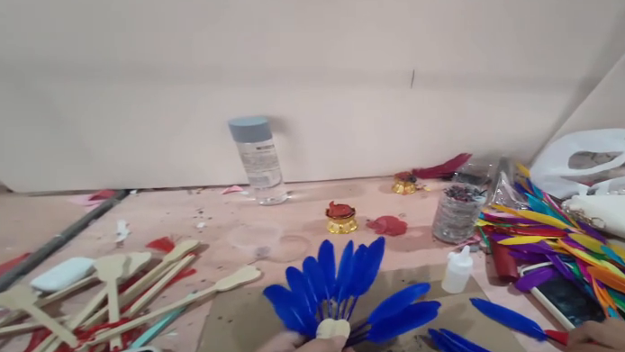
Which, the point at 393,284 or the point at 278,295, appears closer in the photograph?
the point at 278,295

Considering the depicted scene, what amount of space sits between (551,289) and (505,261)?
2.71 inches

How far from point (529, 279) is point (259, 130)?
0.486 meters

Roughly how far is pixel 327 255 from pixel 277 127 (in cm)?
35.7

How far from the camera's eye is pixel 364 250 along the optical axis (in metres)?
0.319

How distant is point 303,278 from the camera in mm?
309

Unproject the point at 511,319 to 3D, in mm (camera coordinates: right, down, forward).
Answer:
(222, 220, 271)

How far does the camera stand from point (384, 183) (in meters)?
0.627

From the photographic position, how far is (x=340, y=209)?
18.45 inches

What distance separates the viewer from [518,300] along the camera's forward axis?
0.957 ft

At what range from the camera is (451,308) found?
29.9 centimetres

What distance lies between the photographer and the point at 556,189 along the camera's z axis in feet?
1.498

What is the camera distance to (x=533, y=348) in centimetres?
23.9

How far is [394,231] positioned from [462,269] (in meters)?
0.168

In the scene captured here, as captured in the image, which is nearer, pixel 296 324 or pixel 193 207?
pixel 296 324

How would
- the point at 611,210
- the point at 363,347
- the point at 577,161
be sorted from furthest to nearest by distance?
1. the point at 577,161
2. the point at 611,210
3. the point at 363,347

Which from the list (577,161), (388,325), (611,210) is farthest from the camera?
(577,161)

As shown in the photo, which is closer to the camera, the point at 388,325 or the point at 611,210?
the point at 388,325

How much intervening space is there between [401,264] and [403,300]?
12.7 cm

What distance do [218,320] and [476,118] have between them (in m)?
0.604

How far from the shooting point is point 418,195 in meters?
0.561

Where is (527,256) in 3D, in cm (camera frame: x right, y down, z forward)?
(30.1, 15.4, 33.8)

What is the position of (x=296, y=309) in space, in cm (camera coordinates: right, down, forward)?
(-1.4, 16.7, 28.0)
